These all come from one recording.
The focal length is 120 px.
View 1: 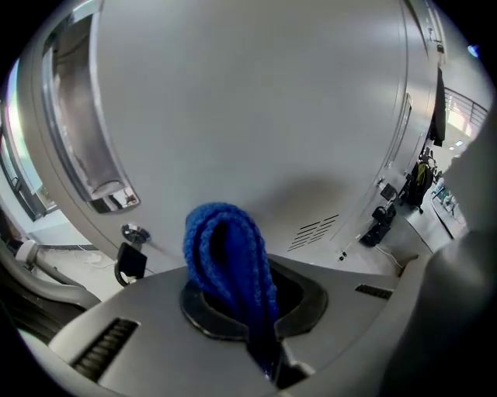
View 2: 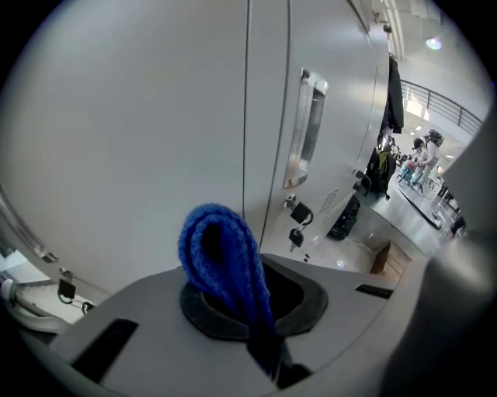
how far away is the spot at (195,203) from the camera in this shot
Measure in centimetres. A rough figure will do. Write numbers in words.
Nine centimetres.
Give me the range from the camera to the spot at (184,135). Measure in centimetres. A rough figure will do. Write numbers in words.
Six centimetres.
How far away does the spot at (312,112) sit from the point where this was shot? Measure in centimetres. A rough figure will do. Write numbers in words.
Eight centimetres.
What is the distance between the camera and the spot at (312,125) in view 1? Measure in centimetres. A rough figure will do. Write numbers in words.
Five centimetres.
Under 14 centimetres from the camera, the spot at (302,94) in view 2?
Yes.
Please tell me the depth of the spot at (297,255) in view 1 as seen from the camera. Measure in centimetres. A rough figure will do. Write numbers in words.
Twenty centimetres.
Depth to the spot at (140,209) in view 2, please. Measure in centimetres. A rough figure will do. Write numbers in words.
Seven centimetres.
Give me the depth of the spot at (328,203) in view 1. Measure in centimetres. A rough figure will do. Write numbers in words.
Eleven centimetres.
